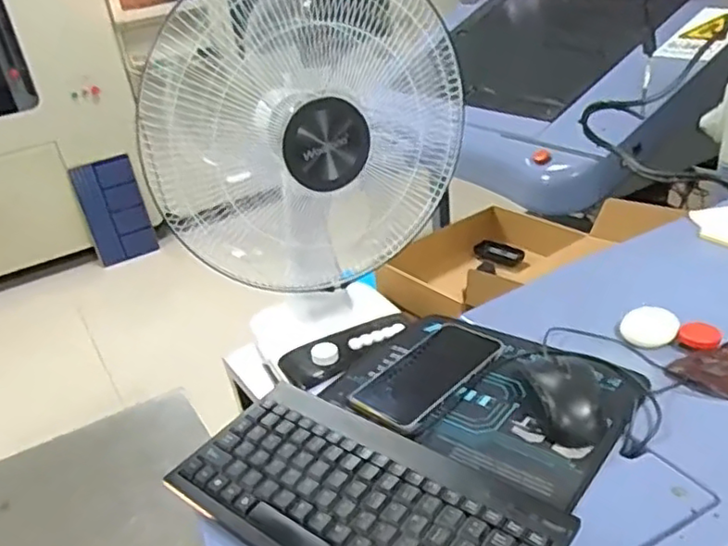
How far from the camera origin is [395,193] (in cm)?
102.5

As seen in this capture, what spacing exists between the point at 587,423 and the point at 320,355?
23.53 inches

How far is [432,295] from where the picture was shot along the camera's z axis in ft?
4.541

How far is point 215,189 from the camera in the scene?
950 mm

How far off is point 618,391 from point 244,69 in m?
0.627

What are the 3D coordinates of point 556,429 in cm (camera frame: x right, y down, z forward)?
(16.1, 13.3, 52.8)

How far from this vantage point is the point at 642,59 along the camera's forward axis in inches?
71.31

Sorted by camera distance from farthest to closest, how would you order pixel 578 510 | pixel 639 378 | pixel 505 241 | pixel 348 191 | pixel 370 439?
pixel 505 241, pixel 348 191, pixel 639 378, pixel 370 439, pixel 578 510

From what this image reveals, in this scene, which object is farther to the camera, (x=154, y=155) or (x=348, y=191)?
(x=348, y=191)

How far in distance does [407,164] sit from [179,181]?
1.142 feet

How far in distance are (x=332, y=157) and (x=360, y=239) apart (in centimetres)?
20.5

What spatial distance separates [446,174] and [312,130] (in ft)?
0.900

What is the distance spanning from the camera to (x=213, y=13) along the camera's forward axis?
0.845 meters

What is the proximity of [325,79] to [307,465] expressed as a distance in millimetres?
635

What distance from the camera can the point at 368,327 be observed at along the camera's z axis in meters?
1.126

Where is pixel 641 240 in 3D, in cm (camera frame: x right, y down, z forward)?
(36.5, -4.1, 85.7)

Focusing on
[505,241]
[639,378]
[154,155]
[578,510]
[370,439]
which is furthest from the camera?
[505,241]

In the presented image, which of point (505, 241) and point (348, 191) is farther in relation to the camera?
point (505, 241)

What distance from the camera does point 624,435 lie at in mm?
529

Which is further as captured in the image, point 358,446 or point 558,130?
point 558,130

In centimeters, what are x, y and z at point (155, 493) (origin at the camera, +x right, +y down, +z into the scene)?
(-28.5, 30.1, 82.3)

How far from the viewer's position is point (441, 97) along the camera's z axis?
984mm

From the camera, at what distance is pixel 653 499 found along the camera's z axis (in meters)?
0.469
